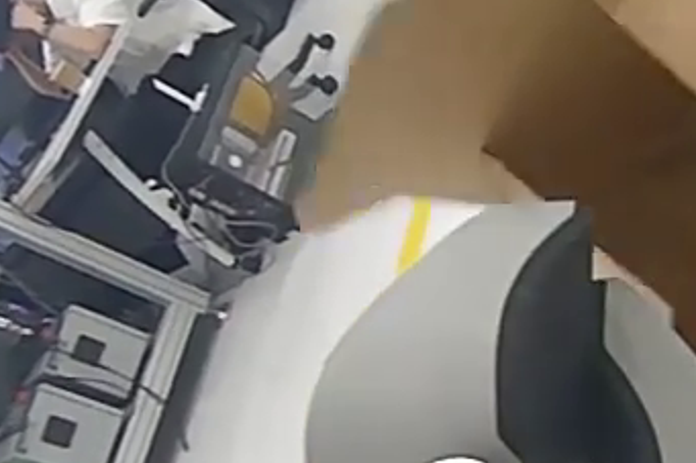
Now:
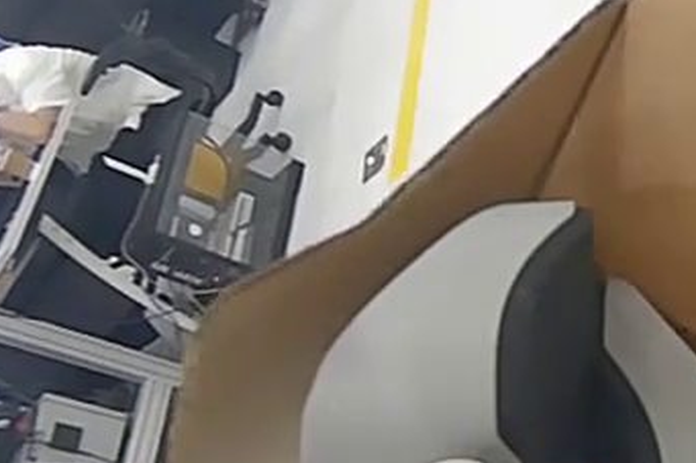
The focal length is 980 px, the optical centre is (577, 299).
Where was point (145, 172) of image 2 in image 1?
[192, 99]
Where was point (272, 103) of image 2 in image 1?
[323, 45]
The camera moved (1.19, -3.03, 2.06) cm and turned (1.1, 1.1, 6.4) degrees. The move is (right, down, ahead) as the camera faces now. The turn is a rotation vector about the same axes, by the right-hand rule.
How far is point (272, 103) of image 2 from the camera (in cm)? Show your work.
In image 1: (323, 45)
Lens distortion: small
Corrected for the turn = (323, 45) rotated by (-1.1, -1.1, -6.4) degrees = (278, 95)
Parallax in y = 95 - 103 = -8 px, too small to triangulate
Estimated depth ≈ 366.7 cm
